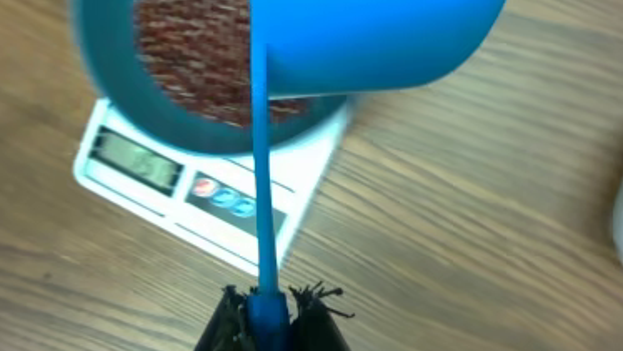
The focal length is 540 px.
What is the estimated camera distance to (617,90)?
0.34 m

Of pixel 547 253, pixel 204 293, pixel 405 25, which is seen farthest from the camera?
pixel 204 293

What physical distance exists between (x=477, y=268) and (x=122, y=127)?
0.807 feet

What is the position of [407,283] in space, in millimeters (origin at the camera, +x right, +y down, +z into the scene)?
(61, 68, 355)

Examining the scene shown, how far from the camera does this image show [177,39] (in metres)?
0.31

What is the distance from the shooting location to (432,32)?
88 millimetres

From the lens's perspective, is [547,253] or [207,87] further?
[547,253]

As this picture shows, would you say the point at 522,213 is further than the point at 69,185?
No

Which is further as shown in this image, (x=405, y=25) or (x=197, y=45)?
(x=197, y=45)

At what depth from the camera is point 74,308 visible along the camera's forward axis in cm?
38.1

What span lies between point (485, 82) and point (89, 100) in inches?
10.62

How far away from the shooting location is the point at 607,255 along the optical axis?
34.0 cm

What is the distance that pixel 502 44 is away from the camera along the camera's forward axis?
1.121 ft

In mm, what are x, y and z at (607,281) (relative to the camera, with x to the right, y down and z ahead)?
(179, 64, 341)

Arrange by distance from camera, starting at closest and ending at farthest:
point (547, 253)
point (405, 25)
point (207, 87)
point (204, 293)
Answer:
point (405, 25) < point (207, 87) < point (547, 253) < point (204, 293)

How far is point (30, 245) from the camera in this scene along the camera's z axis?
1.253 ft

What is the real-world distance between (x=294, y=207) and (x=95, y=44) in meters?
0.15

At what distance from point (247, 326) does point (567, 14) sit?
33.1cm

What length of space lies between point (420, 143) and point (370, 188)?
1.70 inches

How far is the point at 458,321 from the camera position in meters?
0.35

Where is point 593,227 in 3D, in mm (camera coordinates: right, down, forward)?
(172, 31, 340)

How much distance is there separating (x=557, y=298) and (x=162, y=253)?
0.837ft

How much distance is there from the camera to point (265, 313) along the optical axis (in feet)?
0.26
